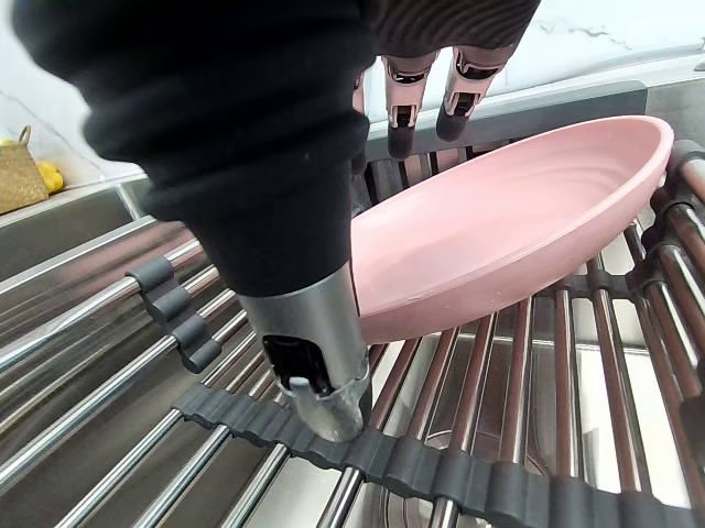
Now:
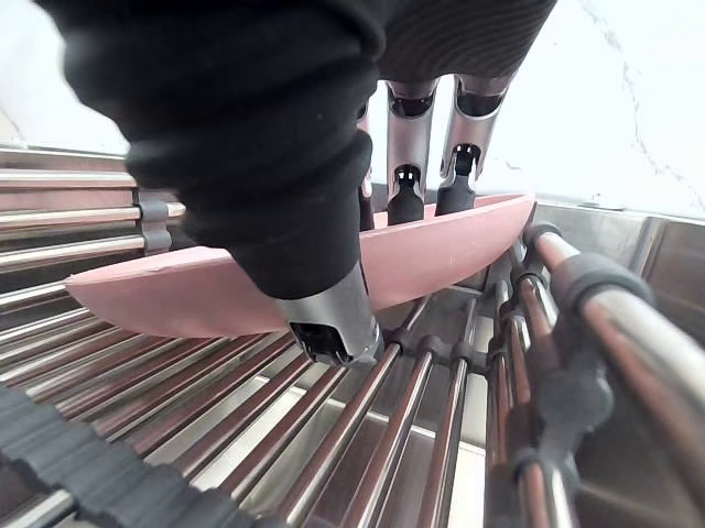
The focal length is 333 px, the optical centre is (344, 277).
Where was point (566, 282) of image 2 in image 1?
moved
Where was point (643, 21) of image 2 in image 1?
out of view
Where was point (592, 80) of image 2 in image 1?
out of view
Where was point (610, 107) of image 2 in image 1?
out of view
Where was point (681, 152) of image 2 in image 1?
out of view
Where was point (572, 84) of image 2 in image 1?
out of view
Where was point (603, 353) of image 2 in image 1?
on the gripper
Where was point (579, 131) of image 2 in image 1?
out of view
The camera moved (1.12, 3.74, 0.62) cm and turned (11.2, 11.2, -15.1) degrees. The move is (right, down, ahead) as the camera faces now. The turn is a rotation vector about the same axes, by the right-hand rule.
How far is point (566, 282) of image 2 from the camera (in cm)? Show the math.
Same point in image 1: it moved, so can't triangulate
Depth ≈ 6.8 cm
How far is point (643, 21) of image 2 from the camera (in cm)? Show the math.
Same point in image 1: out of view, so can't triangulate
Depth ≈ 30.2 cm
